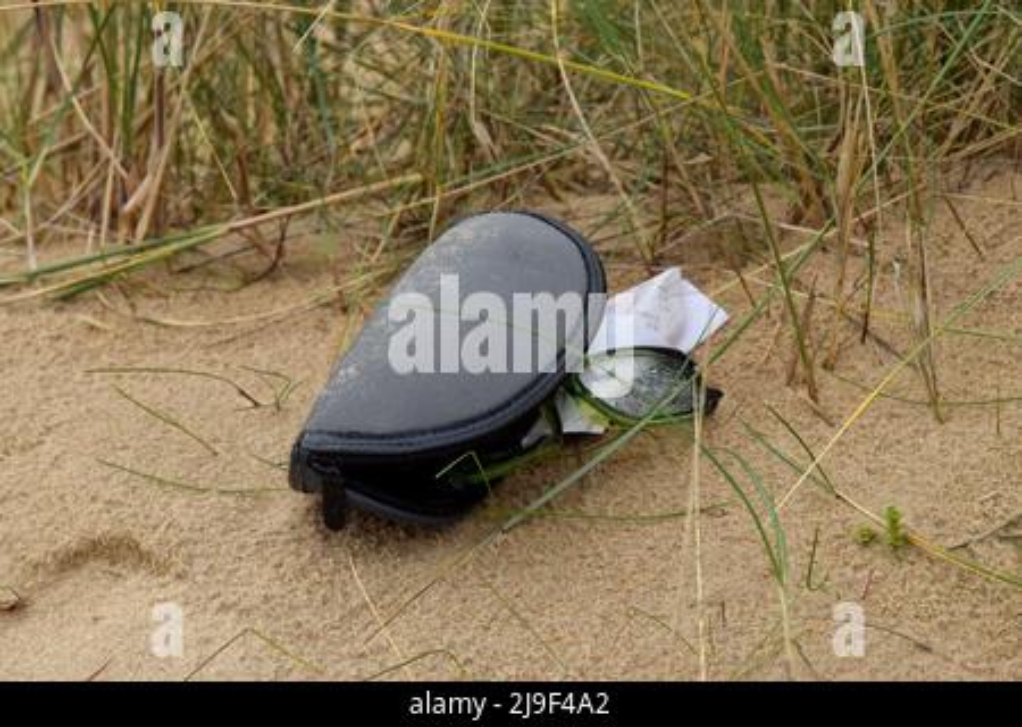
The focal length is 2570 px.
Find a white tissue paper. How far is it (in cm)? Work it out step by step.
Location: (646, 328)
Opposite edges: (559, 414), (696, 287)
Size in pixels = √((696 - 559)² + (414 - 287)²) = 187 px
True size ≈ 7.9 cm
Distance from the camera = focal length · true size / size in pixels = 2570 · 7.9 / 187 = 108.6 cm
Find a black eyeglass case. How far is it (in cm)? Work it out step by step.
Location: (441, 391)
Opposite edges: (325, 523), (571, 230)
Size in pixels = √((571 - 325)² + (523 - 230)²) = 383 px
True size ≈ 15.1 cm
Distance from the camera = focal length · true size / size in pixels = 2570 · 15.1 / 383 = 101.3 cm
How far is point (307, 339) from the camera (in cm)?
118.3
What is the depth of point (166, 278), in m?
1.265
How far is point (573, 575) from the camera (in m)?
0.996
